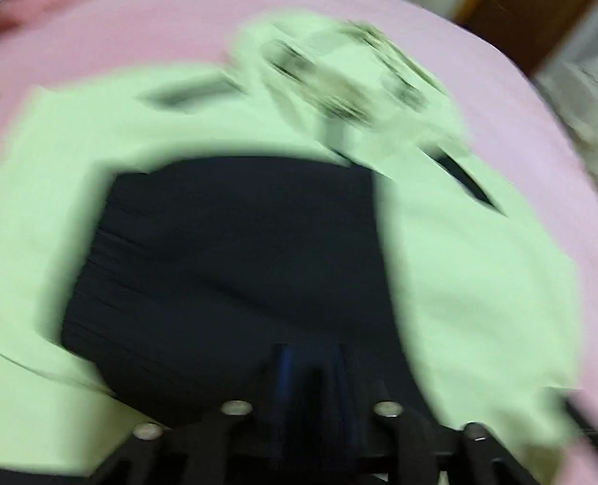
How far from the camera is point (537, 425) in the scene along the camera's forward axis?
108 mm

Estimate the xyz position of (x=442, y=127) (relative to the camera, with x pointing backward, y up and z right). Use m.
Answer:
(-0.206, 0.098, 0.114)

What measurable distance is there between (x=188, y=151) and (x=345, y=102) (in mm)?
119

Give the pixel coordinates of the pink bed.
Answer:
(540, 115)

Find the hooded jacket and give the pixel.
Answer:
(474, 290)

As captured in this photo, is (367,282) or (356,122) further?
(356,122)

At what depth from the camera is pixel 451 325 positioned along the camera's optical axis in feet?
0.44

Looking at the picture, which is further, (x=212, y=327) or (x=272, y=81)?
(x=272, y=81)

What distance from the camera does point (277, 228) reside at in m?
0.14

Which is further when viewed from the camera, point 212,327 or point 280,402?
point 212,327

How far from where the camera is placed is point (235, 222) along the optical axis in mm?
136

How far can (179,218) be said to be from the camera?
0.428ft

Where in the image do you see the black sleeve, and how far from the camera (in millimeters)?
(233, 281), 126 millimeters

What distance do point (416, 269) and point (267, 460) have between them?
0.12 m

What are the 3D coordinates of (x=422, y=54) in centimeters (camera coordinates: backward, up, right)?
(-35.5, 29.8, 18.4)

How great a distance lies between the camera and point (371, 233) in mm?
152

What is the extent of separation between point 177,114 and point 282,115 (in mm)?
66

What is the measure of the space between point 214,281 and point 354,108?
0.16 metres

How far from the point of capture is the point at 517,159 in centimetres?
25.1

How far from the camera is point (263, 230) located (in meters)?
0.14
